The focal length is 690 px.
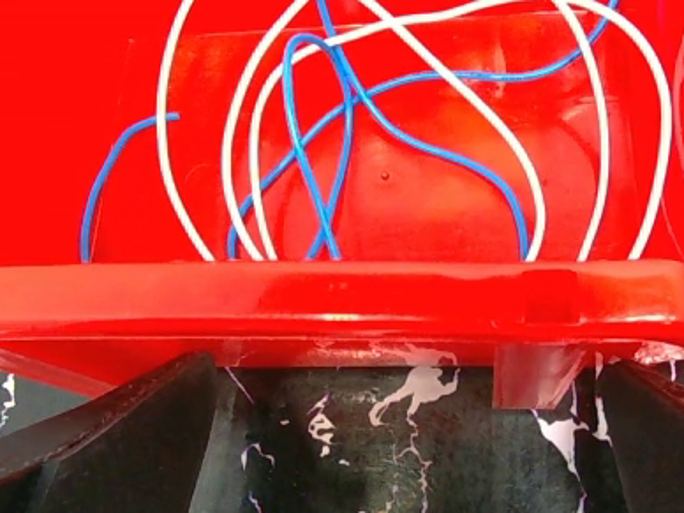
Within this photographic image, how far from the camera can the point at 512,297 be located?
8.6cm

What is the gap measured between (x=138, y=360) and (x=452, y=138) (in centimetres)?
9.4

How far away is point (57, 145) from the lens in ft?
0.598

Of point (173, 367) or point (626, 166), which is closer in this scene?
point (173, 367)

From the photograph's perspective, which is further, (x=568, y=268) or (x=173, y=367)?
(x=173, y=367)

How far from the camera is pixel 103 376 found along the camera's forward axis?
0.154 metres

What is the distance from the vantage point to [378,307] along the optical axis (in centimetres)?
8.9

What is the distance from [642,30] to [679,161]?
0.042m

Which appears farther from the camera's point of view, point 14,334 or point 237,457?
point 237,457

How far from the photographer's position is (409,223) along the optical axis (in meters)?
0.173

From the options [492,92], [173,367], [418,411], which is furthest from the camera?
[492,92]

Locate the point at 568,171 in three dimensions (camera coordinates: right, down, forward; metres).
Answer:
(0.057, -0.021, 0.169)

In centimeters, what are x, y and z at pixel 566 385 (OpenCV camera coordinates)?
(4.8, 2.7, 14.1)

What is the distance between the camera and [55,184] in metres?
0.181

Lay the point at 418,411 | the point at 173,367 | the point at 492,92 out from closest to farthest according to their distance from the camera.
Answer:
the point at 173,367, the point at 418,411, the point at 492,92

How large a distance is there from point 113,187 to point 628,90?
0.138 m

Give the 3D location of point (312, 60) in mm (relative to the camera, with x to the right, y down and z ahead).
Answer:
(-8, -54, 194)

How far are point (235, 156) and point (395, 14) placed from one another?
0.058 m

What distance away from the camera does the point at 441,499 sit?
15.2 cm

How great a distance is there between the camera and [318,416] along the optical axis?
165mm

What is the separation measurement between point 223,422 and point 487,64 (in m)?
0.115

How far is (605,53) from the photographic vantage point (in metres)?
0.175

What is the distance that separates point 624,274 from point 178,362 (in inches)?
3.41
